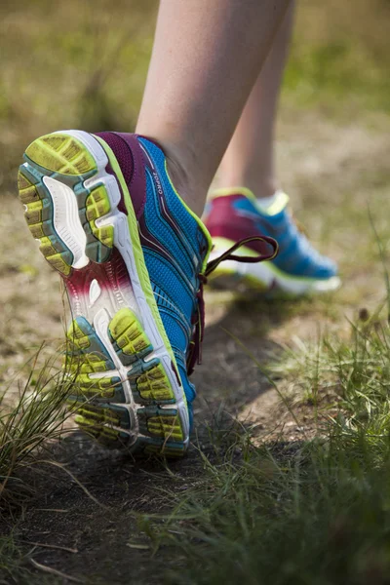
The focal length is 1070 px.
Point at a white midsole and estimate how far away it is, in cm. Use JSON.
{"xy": [125, 293], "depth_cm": 77.8}
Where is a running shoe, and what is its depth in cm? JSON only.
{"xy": [124, 283], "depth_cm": 77.9}
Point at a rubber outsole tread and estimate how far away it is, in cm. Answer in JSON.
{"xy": [123, 326], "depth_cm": 77.2}
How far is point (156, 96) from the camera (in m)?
0.827
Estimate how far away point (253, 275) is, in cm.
115.4
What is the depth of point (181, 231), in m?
0.831
